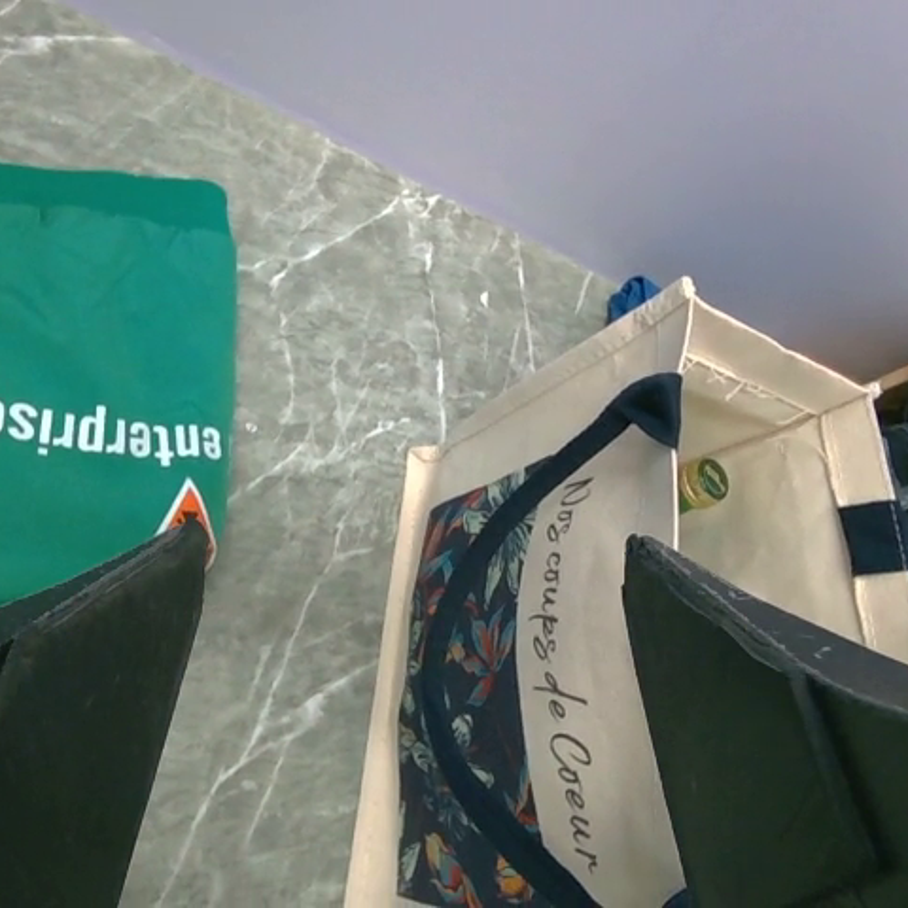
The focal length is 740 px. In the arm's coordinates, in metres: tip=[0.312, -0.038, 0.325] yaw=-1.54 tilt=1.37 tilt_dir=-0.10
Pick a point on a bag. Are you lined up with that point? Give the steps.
Bag: pixel (468, 700)
Where the gripper would land if lowered vertically: (111, 708)
Offset right in the image ~ 0.153 m
Offset up in the image ~ 0.005 m
Image right, in the arm's axes = (cos(yaw), sin(yaw)) = (cos(-1.54), sin(-1.54)) = (0.031, -1.000)
Image up, in the arm's axes = (-sin(yaw), cos(yaw)) = (1.000, 0.031)
Move = offset right * image right + offset up * image up = 0.153 * (0.031, -1.000) + 0.005 * (1.000, 0.031) = (0.010, -0.153) m
Target = tip + move = (0.312, -0.038) + (0.010, -0.153) = (0.322, -0.191) m
Distance to move = sqrt(0.010**2 + (-0.153)**2) = 0.153 m
Lined up (within 0.02 m)? 0.153 >= 0.02, so no
